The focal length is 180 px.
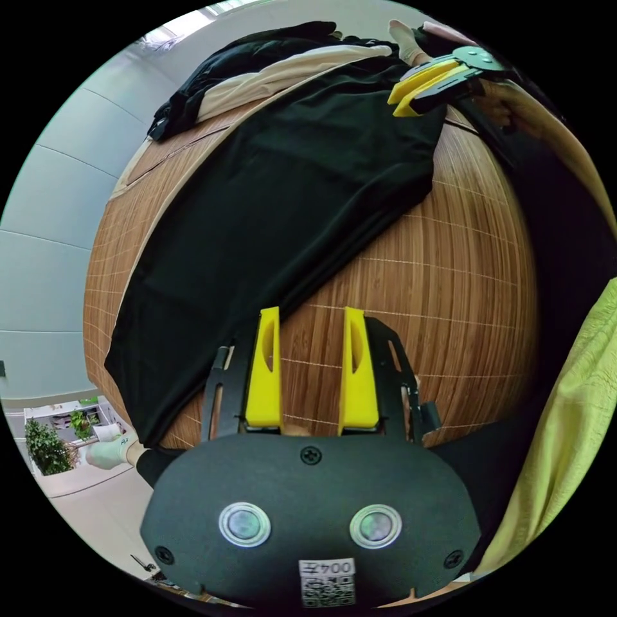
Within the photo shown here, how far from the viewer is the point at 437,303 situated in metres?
0.202

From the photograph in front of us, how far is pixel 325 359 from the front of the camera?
23.1 cm

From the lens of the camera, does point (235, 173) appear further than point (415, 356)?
Yes

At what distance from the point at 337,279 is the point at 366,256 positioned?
0.049 meters

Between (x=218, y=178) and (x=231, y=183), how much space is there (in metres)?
0.046

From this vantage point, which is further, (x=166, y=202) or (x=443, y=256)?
(x=166, y=202)

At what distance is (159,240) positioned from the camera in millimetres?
295

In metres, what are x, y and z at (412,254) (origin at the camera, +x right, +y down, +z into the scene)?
(0.129, -0.077, 0.209)

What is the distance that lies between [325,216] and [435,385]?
0.275 metres

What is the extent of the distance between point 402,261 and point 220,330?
276 millimetres

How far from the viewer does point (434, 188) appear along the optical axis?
0.197 meters

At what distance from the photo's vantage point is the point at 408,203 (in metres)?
0.201

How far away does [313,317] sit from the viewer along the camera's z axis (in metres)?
0.236

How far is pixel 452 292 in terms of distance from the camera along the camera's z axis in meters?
0.198

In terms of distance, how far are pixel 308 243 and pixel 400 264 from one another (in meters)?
0.122

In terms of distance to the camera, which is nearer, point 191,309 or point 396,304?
point 396,304

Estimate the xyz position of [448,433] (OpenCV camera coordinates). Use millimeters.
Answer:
(209, 186, 195)

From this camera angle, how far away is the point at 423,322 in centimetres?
20.6

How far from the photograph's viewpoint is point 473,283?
0.189 metres

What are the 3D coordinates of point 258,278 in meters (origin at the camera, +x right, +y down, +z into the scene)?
(-0.077, -0.048, 0.245)

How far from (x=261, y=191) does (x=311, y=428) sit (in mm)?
370
